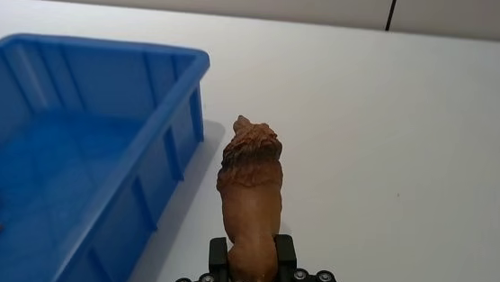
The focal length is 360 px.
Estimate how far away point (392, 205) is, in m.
0.247
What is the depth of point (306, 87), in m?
0.353
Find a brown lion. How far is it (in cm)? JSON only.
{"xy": [253, 183], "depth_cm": 17.1}
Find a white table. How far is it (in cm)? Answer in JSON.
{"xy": [423, 120], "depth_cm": 31.2}
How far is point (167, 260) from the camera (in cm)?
21.8
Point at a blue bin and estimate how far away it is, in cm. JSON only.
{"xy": [116, 52], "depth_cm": 27.4}
